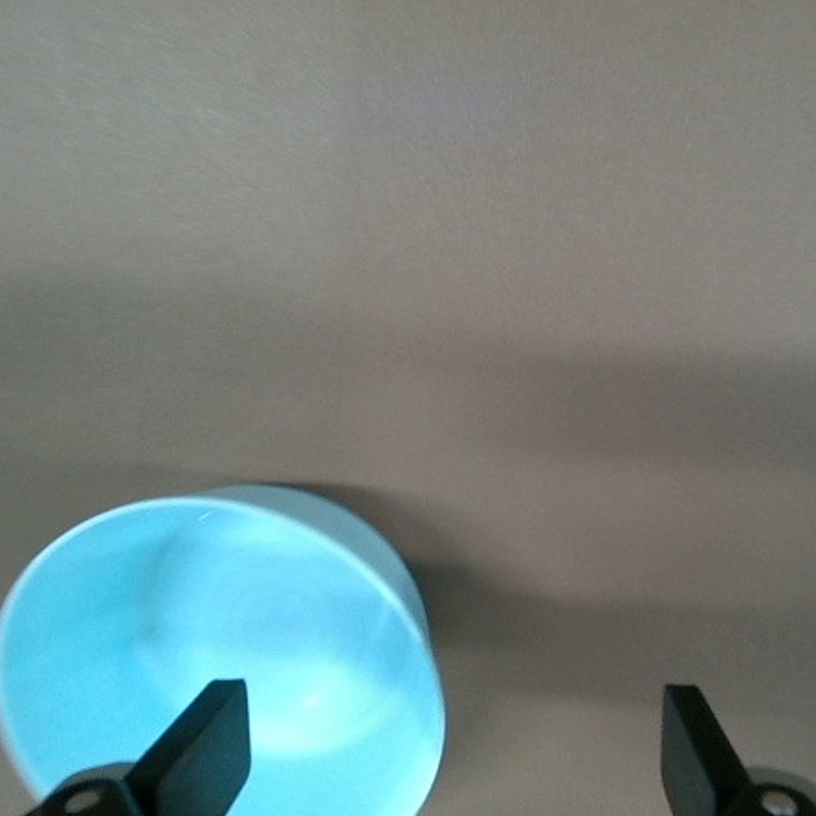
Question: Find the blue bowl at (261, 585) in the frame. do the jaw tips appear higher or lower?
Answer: In the frame, the jaw tips appear lower than the blue bowl at (261, 585).

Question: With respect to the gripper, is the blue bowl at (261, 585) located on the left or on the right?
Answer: Confirmed: left.

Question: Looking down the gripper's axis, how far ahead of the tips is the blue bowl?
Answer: The blue bowl is 5.7cm ahead.

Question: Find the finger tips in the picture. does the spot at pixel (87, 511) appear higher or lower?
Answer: In the picture, the spot at pixel (87, 511) appears higher than the finger tips.

